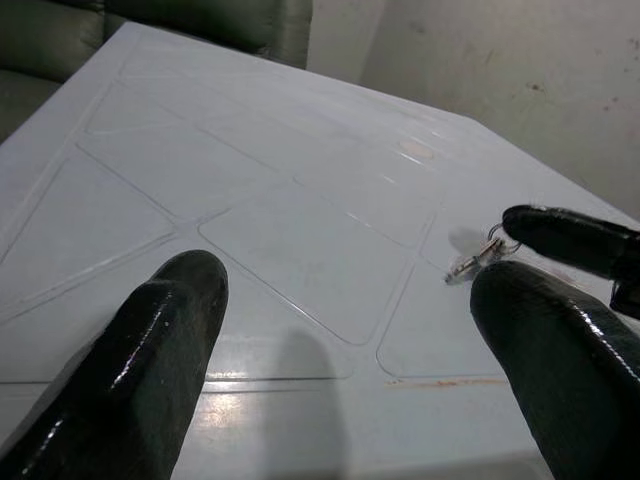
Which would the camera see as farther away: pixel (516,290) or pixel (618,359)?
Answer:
Pixel (516,290) is the more distant one.
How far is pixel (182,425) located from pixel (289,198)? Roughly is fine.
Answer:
I'd say 0.21m.
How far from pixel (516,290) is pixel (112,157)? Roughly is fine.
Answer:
Estimated: 0.25m.
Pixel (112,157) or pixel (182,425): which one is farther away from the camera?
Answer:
It's pixel (112,157).
